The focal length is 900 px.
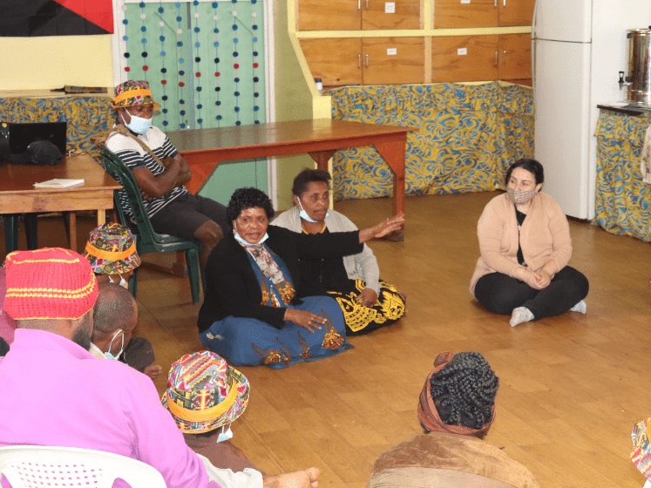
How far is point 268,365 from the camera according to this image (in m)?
3.85

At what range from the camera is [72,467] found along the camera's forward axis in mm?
1589

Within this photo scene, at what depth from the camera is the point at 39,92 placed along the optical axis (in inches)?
262

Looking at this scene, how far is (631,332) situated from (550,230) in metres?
0.67

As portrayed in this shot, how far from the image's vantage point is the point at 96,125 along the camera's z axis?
6.54 m

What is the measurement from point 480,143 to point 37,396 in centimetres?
654

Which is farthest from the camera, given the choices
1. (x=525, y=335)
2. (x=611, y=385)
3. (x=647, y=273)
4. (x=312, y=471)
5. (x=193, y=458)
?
(x=647, y=273)

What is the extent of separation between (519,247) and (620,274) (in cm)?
94

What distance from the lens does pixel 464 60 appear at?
7.53 metres

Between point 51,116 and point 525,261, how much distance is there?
3652 millimetres

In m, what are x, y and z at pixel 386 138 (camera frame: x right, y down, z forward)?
(0.41, -0.70, 5.98)

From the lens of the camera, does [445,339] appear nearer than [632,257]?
Yes

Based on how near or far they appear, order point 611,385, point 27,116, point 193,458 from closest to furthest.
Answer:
point 193,458 < point 611,385 < point 27,116

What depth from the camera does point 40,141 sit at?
182 inches

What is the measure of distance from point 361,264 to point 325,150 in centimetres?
154

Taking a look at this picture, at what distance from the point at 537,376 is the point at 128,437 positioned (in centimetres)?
237

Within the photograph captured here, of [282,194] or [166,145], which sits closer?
[166,145]

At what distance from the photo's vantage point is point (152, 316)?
4.59 metres

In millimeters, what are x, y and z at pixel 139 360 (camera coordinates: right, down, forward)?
(-635, 397, 3090)

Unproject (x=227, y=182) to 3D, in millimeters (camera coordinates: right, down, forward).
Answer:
(-786, -496, 7280)

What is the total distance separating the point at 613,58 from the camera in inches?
240

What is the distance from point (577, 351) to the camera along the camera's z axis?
393 cm

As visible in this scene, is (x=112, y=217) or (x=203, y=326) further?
(x=112, y=217)
